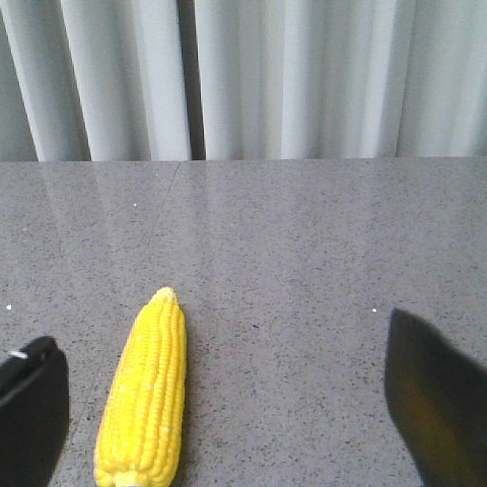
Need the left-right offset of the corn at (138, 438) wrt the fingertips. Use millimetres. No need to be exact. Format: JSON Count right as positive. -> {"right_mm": -51}
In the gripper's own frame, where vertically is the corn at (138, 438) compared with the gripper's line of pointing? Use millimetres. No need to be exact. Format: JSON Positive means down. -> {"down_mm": 144}
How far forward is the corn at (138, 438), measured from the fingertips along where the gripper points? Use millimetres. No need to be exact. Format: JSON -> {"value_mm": 132}
